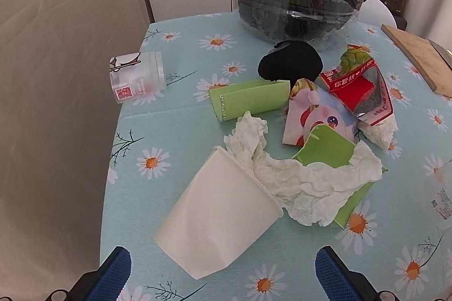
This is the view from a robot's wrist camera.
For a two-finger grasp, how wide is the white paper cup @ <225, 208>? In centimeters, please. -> About 8.5 cm, judging by the image.
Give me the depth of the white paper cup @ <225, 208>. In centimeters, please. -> It's 17.1 cm away.
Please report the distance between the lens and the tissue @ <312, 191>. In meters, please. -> Around 0.195 m.
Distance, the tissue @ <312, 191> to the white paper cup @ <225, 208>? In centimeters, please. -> ~8.3 cm
